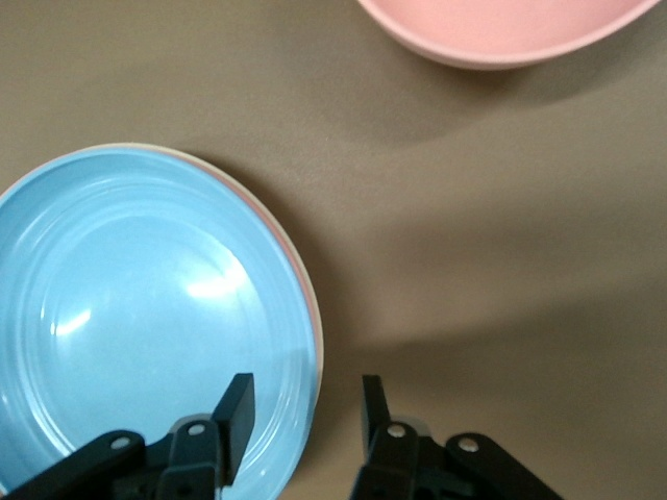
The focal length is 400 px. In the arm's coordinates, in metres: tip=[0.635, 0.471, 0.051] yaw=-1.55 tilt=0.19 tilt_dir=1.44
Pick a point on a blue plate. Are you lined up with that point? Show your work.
Blue plate: at (151, 281)
Spot straight below the gripper: (320, 378)
Gap right in the image ~ -0.094 m
Gap up in the image ~ 0.040 m
Image right, in the arm's axes = (cos(yaw), sin(yaw)) = (cos(-1.55), sin(-1.55)) = (0.021, -1.000)
Image up, in the arm's axes = (-sin(yaw), cos(yaw)) = (1.000, 0.021)
Move = gap right * image right + gap up * image up = -0.094 * (0.021, -1.000) + 0.040 * (1.000, 0.021) = (0.038, 0.095) m
Goal = tip + move = (0.635, 0.471) + (0.038, 0.095) = (0.673, 0.566) m
Distance to move = sqrt(0.038**2 + 0.095**2) = 0.102 m
Lined up (within 0.02 m)? 0.102 >= 0.02, so no
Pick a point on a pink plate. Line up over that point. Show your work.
Pink plate: at (464, 33)
Spot straight below the gripper: (320, 378)
Gap right in the image ~ 0.063 m
Gap up in the image ~ 0.151 m
Image right, in the arm's axes = (cos(yaw), sin(yaw)) = (cos(-1.55), sin(-1.55)) = (0.021, -1.000)
Image up, in the arm's axes = (-sin(yaw), cos(yaw)) = (1.000, 0.021)
Move = gap right * image right + gap up * image up = 0.063 * (0.021, -1.000) + 0.151 * (1.000, 0.021) = (0.152, -0.060) m
Goal = tip + move = (0.635, 0.471) + (0.152, -0.060) = (0.787, 0.411) m
Distance to move = sqrt(0.152**2 + (-0.060)**2) = 0.163 m
Lined up before the move (within 0.02 m)? 0.163 >= 0.02, so no
